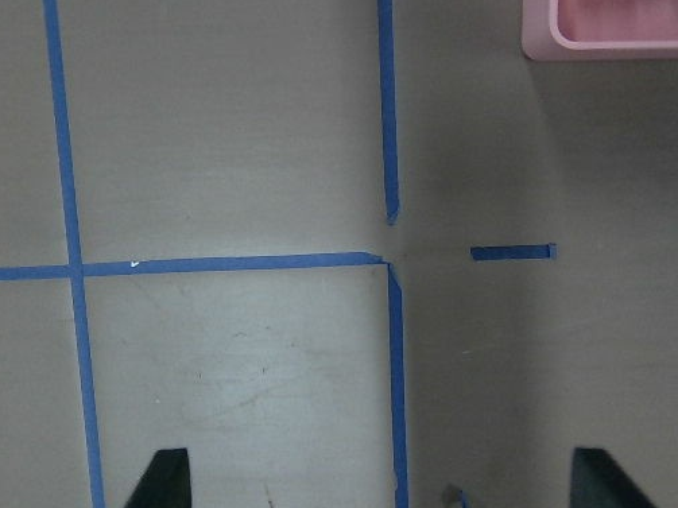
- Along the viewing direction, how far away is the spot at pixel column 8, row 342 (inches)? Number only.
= 19.5
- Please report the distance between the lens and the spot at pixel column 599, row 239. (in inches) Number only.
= 17.9
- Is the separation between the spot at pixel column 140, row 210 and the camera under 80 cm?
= Yes.
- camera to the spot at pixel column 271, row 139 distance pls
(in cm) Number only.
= 44.9
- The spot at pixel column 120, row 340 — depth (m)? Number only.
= 0.489
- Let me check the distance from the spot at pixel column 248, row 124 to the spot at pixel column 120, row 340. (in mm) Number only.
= 194
